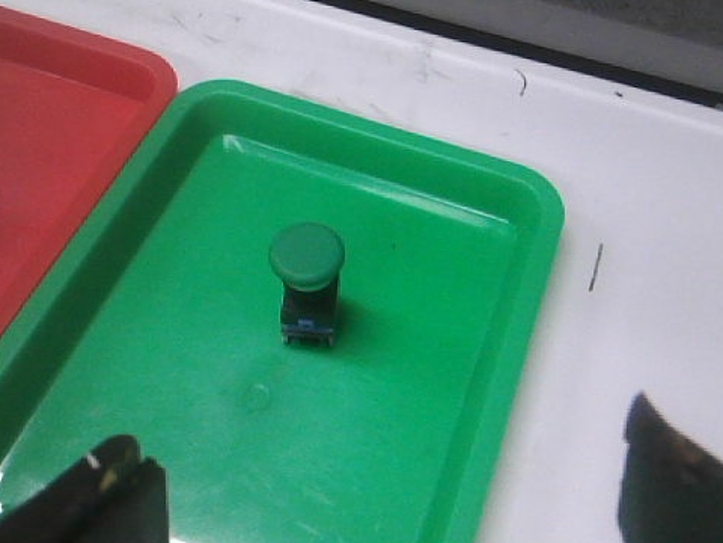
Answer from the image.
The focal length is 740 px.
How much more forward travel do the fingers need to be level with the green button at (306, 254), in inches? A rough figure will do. Roughly 10 inches.
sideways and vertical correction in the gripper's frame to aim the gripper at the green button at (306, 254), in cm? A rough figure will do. Left: 4 centimetres, down: 4 centimetres.
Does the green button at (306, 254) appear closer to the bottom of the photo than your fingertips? No.
